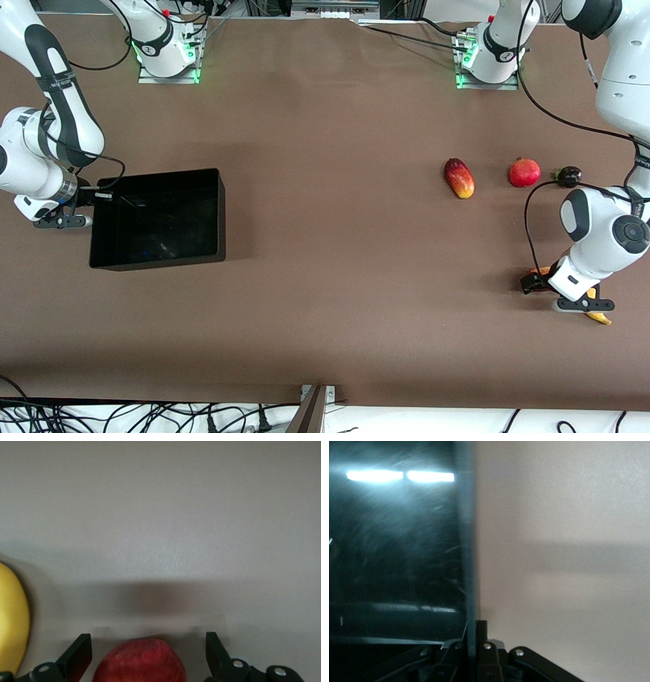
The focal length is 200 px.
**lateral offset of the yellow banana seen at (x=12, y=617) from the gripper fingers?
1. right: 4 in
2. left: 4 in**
2

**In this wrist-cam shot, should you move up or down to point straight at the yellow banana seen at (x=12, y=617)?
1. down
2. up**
2

